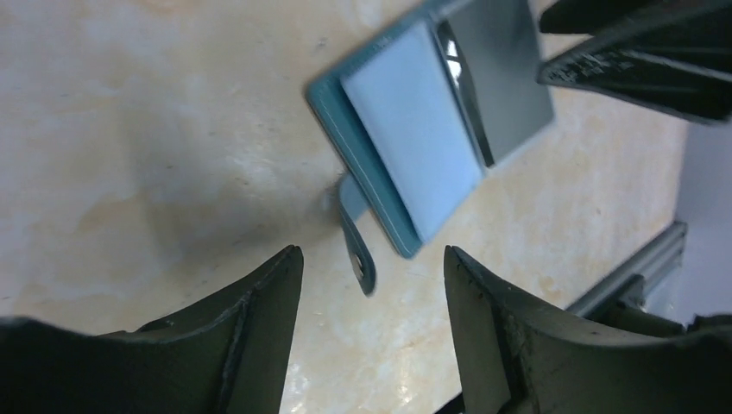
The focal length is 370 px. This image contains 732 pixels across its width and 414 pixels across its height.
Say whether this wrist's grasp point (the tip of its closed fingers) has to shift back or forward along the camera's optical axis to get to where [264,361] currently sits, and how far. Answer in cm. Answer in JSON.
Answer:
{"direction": "back", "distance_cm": 5.2}

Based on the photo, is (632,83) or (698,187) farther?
(698,187)

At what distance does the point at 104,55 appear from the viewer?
0.110 meters

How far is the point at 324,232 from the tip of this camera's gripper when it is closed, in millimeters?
31

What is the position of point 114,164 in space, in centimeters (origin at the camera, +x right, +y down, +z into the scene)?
(-8.1, -1.3, 11.6)

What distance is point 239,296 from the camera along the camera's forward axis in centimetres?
9.3

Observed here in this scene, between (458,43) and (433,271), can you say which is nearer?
(458,43)

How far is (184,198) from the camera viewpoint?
0.131m

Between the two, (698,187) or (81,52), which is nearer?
(81,52)

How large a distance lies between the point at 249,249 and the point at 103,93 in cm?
7.1

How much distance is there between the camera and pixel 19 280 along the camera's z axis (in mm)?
107

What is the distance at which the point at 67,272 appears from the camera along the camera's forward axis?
0.114 m

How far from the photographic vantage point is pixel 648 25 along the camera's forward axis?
145mm

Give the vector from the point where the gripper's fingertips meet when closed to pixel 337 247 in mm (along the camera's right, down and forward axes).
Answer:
(-16, 0, 27)

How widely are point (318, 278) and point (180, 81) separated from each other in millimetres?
97

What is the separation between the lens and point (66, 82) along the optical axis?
0.347ft

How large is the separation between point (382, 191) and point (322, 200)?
0.029 m

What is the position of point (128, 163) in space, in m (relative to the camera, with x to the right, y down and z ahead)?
(-0.078, -0.014, 0.118)

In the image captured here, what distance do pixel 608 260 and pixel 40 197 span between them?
0.478 metres

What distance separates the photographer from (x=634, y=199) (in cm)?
43.1

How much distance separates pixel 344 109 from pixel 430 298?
0.417 feet

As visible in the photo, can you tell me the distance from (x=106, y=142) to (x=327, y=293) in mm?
107

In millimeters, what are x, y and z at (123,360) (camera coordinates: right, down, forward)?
(-31, 19, 46)

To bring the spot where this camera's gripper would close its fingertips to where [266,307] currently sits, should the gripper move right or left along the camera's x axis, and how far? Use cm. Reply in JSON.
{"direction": "left", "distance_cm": 2.8}

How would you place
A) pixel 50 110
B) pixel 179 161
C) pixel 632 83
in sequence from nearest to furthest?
pixel 50 110 < pixel 179 161 < pixel 632 83

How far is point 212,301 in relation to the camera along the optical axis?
9.0cm

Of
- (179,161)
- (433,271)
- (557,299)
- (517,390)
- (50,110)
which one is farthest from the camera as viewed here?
(557,299)
